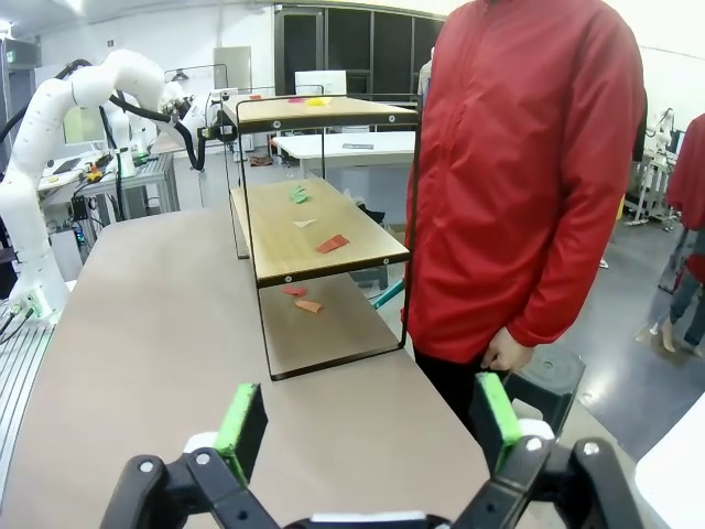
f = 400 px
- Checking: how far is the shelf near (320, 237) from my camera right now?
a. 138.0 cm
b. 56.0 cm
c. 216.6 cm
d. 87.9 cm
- b
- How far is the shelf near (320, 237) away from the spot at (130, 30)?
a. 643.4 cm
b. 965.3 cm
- a
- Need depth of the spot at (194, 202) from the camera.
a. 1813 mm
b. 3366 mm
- b
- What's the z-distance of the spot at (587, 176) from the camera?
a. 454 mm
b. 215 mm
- a
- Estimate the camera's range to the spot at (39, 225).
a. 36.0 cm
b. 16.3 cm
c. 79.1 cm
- c
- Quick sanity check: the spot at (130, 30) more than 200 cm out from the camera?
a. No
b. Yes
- b
